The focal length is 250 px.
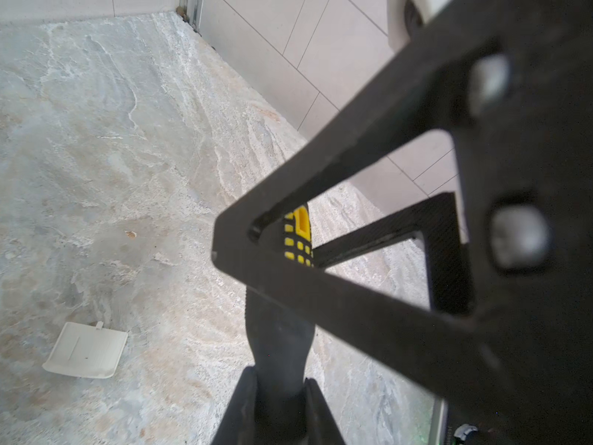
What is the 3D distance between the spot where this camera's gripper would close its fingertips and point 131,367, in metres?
0.18

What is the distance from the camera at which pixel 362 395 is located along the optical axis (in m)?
0.29

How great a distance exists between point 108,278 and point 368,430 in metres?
0.31

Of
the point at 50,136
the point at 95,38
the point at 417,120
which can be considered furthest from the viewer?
the point at 95,38

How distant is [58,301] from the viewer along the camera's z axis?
0.624 ft

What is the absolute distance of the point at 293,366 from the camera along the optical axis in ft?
0.27

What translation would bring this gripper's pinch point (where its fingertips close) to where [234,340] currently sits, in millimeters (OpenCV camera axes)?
(-54, 59, 157)

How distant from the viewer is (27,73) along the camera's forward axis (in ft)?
0.90

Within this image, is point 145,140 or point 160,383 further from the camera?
point 145,140

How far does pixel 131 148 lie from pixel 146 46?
20.8 centimetres

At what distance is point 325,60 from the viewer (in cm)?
47.0

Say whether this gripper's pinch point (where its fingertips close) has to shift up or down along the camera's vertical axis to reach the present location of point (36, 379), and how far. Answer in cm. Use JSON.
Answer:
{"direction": "down", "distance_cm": 5.5}

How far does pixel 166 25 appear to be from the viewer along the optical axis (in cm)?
44.5

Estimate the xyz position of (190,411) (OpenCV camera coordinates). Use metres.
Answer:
(-0.093, 0.155, 0.201)

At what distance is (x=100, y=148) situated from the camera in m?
0.28

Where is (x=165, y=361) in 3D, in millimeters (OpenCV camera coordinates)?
(-120, 119, 209)

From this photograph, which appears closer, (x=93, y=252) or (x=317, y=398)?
(x=317, y=398)

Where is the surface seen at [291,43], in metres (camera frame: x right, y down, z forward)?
(-0.014, -0.309, 0.481)

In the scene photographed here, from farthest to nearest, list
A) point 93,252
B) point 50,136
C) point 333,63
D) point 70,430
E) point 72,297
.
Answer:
point 333,63 → point 50,136 → point 93,252 → point 72,297 → point 70,430

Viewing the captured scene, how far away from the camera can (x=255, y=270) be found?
63 millimetres

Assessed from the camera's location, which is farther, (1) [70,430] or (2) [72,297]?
(2) [72,297]

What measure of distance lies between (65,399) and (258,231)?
8.96 inches

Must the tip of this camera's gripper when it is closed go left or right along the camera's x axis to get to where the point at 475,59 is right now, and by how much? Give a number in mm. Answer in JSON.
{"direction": "right", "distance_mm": 39}

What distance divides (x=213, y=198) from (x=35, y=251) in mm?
180

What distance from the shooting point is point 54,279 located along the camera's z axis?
0.643ft

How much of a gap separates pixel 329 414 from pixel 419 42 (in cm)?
8.2

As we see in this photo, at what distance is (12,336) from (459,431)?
464 millimetres
